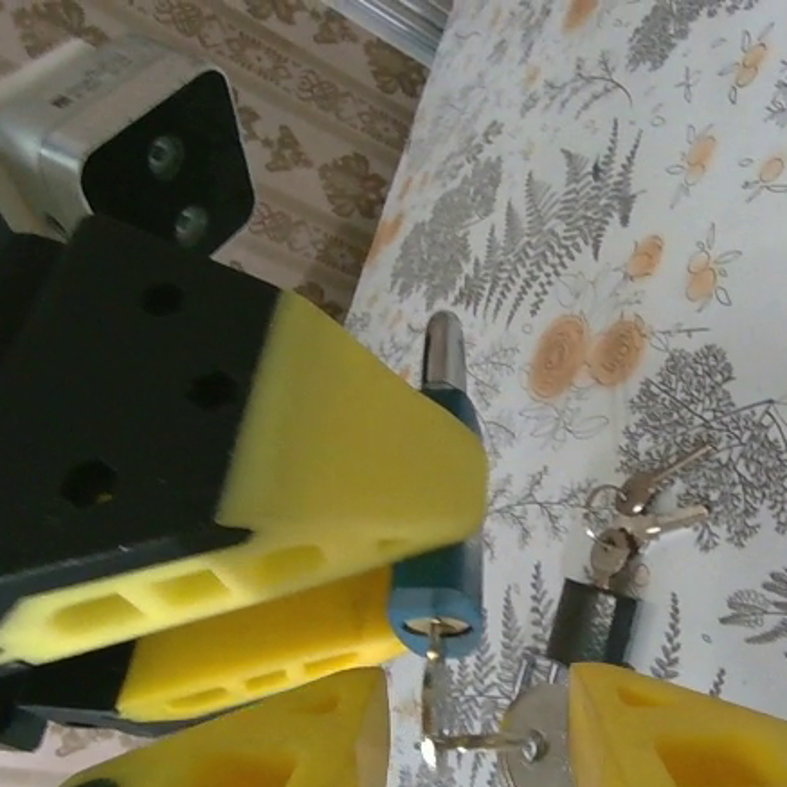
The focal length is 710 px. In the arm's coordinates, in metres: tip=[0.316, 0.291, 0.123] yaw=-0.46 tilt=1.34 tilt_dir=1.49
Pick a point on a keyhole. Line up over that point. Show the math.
Keyhole: pixel (438, 631)
Going straight down, the gripper lands at: (478, 699)
Gap right in the image: about -0.013 m
Gap up in the image: about 0.015 m
Image right, in the arm's axes = (cos(yaw), sin(yaw)) = (cos(-0.46), sin(-0.46)) = (0.896, -0.444)
Image up, in the arm's axes = (-sin(yaw), cos(yaw)) = (0.444, 0.896)
Move = gap right * image right + gap up * image up = -0.013 * (0.896, -0.444) + 0.015 * (0.444, 0.896) = (-0.005, 0.019) m
New position = tip + move = (0.316, 0.291) + (-0.005, 0.019) = (0.311, 0.310) m
Length of the move = sqrt((-0.005)^2 + 0.019^2) = 0.01965 m
Lined up before the move (within 0.02 m)? 0.01965 < 0.02, so yes
